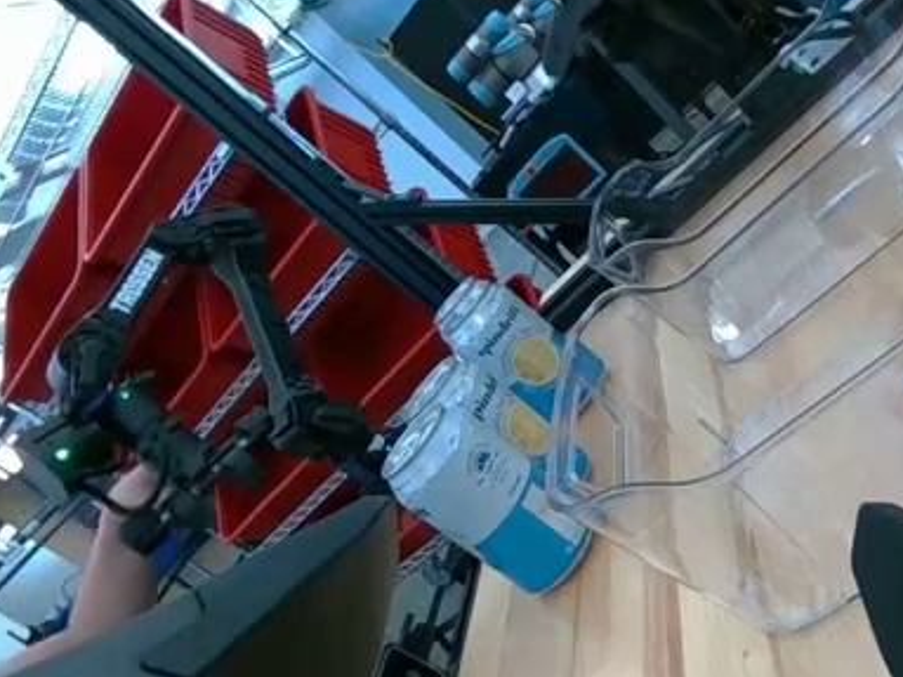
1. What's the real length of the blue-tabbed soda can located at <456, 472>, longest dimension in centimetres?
Around 13.0 cm long.
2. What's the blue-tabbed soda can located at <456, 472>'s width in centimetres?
It's about 6.2 cm across.
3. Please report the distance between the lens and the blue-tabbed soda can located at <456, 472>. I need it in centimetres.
Roughly 42.5 cm.
